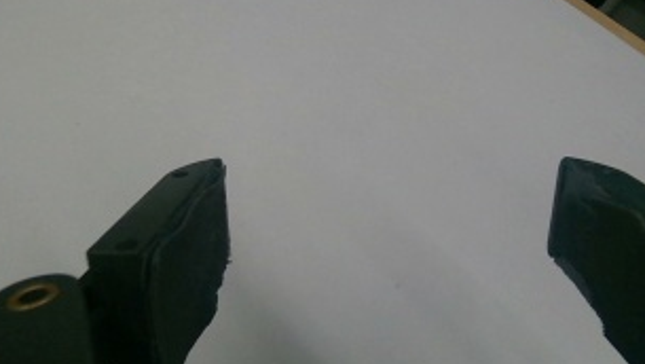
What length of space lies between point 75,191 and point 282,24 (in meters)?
0.131

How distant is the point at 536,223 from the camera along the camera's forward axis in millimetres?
194

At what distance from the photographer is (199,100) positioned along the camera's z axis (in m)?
0.182

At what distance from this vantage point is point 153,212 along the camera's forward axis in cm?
7.7

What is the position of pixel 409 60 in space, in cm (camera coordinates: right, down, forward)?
(4.7, -6.6, 24.3)

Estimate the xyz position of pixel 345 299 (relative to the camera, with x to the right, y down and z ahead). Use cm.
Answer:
(0.8, 3.7, 14.8)

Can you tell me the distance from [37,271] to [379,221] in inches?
4.21

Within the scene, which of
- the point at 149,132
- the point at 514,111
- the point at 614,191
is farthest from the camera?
the point at 514,111

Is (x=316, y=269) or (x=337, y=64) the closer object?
(x=316, y=269)

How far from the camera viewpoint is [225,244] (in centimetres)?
9.6

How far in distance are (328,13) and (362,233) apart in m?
0.139

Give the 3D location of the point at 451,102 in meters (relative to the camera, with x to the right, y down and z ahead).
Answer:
(0.066, -0.041, 0.230)

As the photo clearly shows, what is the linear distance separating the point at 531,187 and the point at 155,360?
0.608ft

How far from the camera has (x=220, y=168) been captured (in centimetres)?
9.6

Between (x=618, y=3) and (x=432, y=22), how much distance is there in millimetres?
1480

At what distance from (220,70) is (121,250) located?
14.2 centimetres

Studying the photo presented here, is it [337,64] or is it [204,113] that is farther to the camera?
[337,64]

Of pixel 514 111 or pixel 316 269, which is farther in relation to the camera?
pixel 514 111

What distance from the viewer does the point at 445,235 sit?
0.175 m

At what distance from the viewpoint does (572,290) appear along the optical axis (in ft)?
0.581

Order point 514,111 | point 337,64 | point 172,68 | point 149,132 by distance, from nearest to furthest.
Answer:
point 149,132, point 172,68, point 337,64, point 514,111

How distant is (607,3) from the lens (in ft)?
4.575

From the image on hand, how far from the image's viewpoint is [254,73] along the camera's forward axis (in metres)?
0.201
